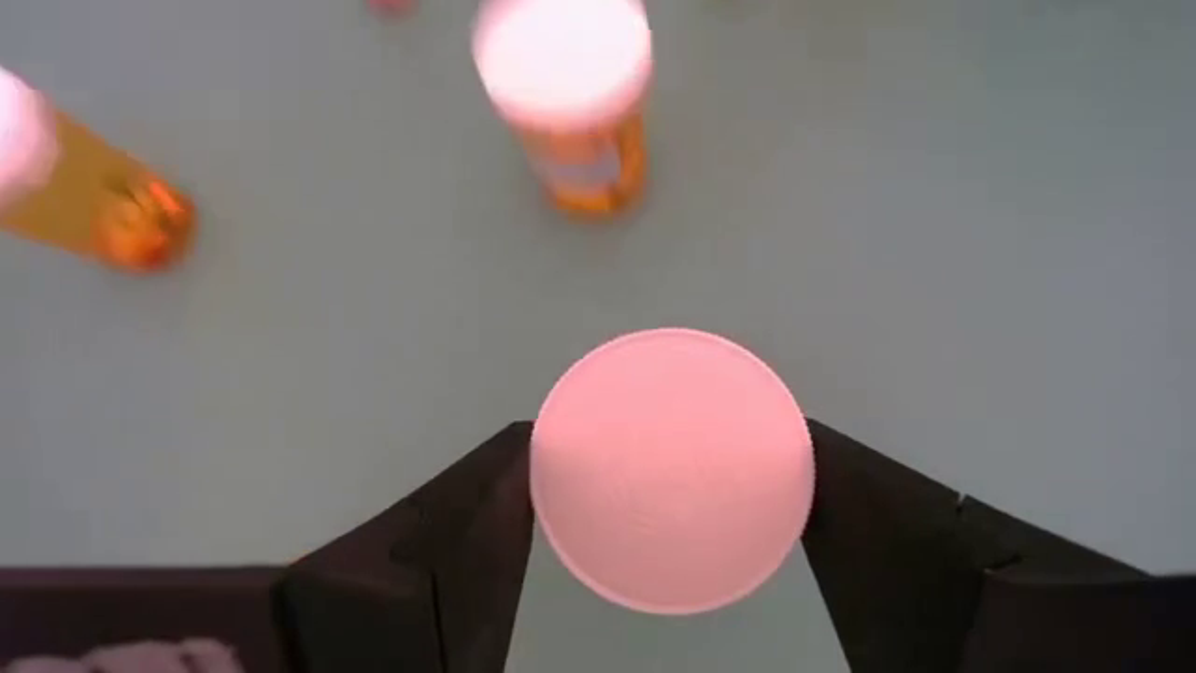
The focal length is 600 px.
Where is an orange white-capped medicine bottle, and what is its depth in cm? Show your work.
Position in the image: (563, 49)
Edges: (496, 107), (641, 107)
Apparent size = 641 − 496 = 145 px
Real size ≈ 3.8 cm
Depth = focal length × real size / apparent size = 600 × 3.8 / 145 = 15.7 cm
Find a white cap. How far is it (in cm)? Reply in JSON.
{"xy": [27, 120], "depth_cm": 16.7}
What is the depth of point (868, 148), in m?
0.204
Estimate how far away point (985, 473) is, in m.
0.176
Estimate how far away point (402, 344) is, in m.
0.207
